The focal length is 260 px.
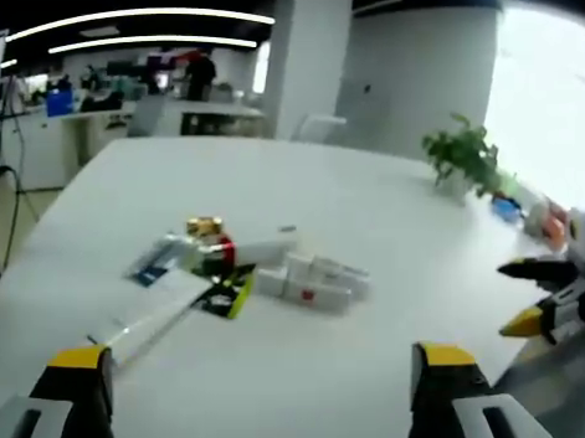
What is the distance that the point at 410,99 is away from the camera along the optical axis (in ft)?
8.94

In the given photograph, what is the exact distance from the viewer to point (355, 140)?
11.908 ft

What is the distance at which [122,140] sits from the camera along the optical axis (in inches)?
34.87

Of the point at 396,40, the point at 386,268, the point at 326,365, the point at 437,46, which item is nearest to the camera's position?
the point at 326,365

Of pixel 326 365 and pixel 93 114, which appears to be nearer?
pixel 326 365

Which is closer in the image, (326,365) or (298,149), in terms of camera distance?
(326,365)

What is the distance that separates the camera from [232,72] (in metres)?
5.12

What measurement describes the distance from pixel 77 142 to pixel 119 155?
210.7 cm

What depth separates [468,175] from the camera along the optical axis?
858 millimetres

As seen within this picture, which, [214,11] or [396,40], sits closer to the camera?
[396,40]

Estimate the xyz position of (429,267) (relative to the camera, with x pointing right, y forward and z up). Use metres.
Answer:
(0.261, 0.447, -0.088)

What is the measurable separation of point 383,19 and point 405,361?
405.0 centimetres

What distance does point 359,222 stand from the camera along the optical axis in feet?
1.83

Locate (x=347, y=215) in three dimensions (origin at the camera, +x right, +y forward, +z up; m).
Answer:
(0.122, 0.581, 0.009)

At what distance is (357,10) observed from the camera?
10.094ft

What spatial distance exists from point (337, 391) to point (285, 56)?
3052 millimetres

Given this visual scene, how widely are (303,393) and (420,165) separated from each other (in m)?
1.55

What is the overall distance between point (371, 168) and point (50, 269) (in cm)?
109.9

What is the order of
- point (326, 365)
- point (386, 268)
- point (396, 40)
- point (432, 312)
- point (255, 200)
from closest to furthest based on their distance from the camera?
point (326, 365) → point (432, 312) → point (386, 268) → point (255, 200) → point (396, 40)

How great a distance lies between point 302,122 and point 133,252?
43.86 inches

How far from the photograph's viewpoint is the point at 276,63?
2706 millimetres

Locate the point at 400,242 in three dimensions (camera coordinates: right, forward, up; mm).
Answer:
(225, 514, -47)

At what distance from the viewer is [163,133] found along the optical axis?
200.6 cm
